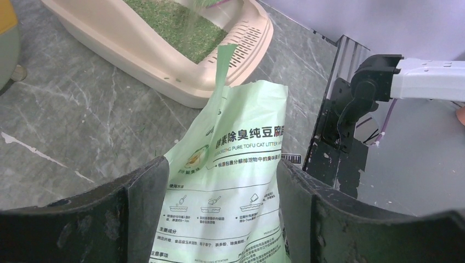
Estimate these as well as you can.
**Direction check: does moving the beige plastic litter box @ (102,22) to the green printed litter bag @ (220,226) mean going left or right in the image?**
right

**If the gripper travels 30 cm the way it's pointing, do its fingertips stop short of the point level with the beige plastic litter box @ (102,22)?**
no

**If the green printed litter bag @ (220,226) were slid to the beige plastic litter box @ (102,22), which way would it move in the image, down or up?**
up

